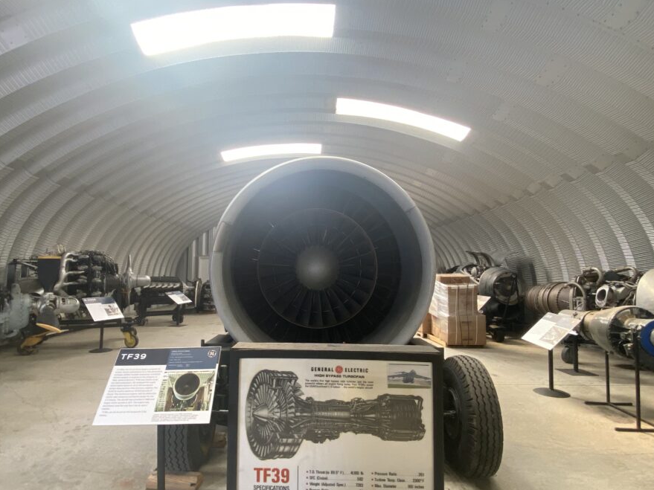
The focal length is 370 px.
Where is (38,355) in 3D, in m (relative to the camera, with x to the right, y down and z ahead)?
(-4.49, 1.71, 5.48)

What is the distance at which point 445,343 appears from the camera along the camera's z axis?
24.0 feet

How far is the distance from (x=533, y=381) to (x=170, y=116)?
22.2ft

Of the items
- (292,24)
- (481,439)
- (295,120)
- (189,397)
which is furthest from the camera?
(295,120)

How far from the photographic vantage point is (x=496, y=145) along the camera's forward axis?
676 cm

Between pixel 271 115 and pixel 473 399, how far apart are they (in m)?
6.33

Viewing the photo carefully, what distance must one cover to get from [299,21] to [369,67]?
128 centimetres

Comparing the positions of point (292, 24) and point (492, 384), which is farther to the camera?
point (292, 24)

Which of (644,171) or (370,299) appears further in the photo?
(644,171)

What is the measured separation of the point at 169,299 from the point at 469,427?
8.48m

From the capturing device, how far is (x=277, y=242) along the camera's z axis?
2.35 m

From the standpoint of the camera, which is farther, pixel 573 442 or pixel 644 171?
pixel 644 171

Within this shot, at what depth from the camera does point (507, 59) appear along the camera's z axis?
4.68 metres

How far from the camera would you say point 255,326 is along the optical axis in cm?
221

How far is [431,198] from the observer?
10.4 m

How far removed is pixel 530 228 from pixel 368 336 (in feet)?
24.0

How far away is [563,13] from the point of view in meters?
3.95

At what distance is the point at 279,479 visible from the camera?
166cm

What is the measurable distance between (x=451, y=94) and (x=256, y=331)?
4912mm

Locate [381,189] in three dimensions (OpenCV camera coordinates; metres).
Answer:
(0.32, -0.33, 2.28)

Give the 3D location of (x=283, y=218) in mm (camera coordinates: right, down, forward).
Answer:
(-284, -170, 2397)

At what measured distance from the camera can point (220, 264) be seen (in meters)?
2.11

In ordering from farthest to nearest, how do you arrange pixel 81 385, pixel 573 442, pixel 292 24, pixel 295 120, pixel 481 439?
1. pixel 295 120
2. pixel 292 24
3. pixel 81 385
4. pixel 573 442
5. pixel 481 439
